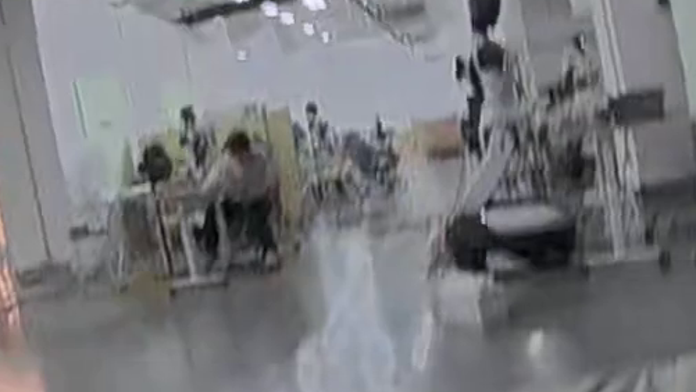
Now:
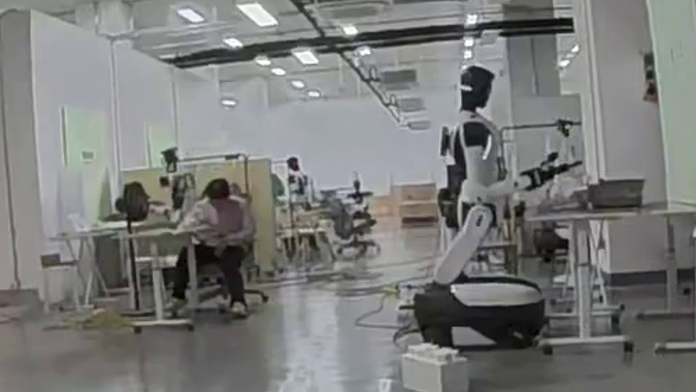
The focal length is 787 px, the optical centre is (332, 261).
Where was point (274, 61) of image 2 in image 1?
[281, 8]
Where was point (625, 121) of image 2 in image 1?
[640, 31]
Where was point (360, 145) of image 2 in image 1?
[377, 82]
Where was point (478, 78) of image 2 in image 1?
[486, 2]
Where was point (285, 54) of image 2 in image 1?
[292, 0]
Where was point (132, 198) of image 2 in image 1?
[154, 160]
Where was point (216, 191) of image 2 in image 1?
[236, 144]
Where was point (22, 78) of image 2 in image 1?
[31, 55]
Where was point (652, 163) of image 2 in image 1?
[670, 70]
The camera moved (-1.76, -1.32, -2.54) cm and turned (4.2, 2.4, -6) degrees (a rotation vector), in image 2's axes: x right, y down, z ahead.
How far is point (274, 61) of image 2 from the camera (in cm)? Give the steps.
Match in image 1: (281, 8)
Lens distortion: too large to triangulate
Depth by eye: about 790.5 cm
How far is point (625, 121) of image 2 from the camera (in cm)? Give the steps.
Match in image 1: (640, 31)
Lens distortion: too large to triangulate
Depth by eye: about 572.2 cm
